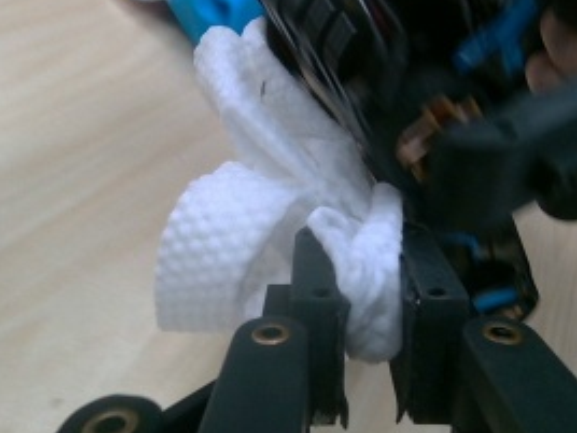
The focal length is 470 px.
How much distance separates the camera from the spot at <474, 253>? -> about 12.5 cm
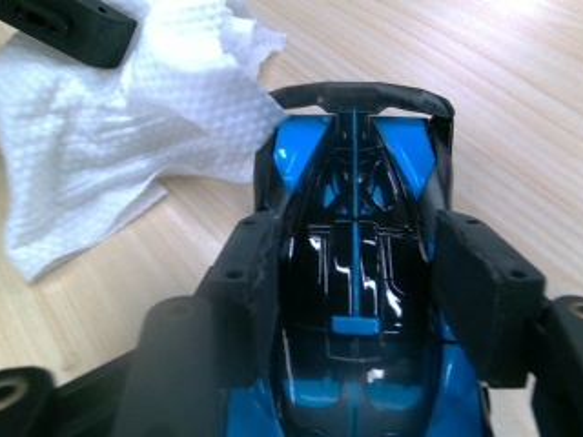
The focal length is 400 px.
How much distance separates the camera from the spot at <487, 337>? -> about 6.7 cm
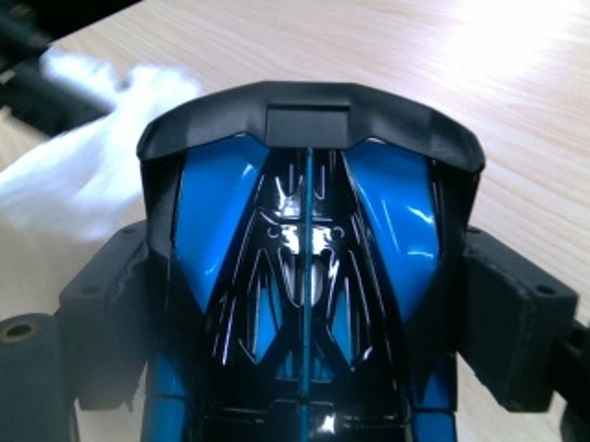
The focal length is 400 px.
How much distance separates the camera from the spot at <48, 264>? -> about 22.1 cm
